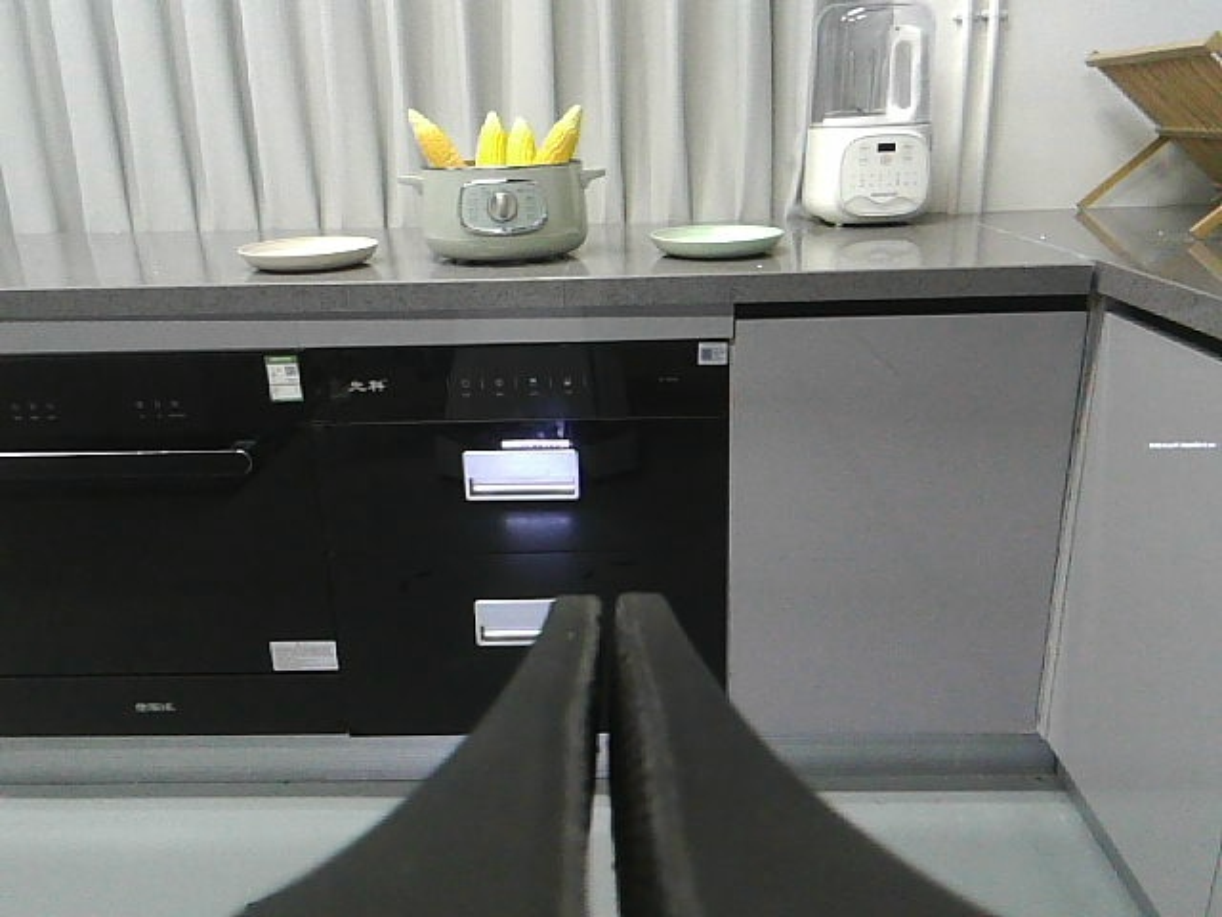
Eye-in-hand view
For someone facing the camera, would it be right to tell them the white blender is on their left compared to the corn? Yes
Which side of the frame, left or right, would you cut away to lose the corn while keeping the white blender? Left
